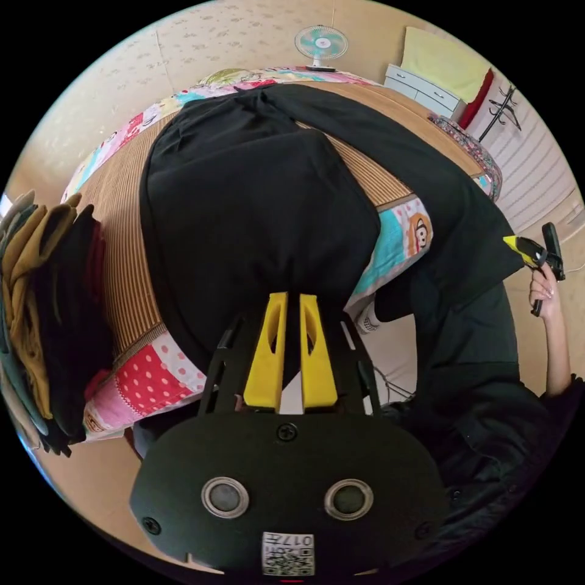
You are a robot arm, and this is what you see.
For this image, determine the depth of pixel (378,279). Measure in cm. No need to be exact. Format: JSON
Answer:
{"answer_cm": 21}
I need to know if pixel (376,426) is closer than 8.2 centimetres to the camera. Format: JSON
Answer:
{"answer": true}
Measure the straight-line distance from pixel (448,276) to pixel (395,380). Measure in cm. No need to be exact. Format: JSON
Answer:
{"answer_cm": 74}
Which one is less deep in the scene, pixel (395,380) or pixel (448,276)? Format: JSON
Answer:
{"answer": "pixel (448,276)"}
Depth of pixel (189,362) from the viewer, in cm? No need to be exact. Format: JSON
Answer:
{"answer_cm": 16}
In this picture, how far from the camera is pixel (324,327), in cm? No need to be exact. Format: JSON
Answer:
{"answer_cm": 9}
From the camera, how far is pixel (278,224), in cm? No need to be exact. Format: JSON
Answer:
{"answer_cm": 16}
Work out how far pixel (324,327) is from pixel (189,362). Measure in cm. No need to be exact. Format: JSON
Answer:
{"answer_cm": 15}
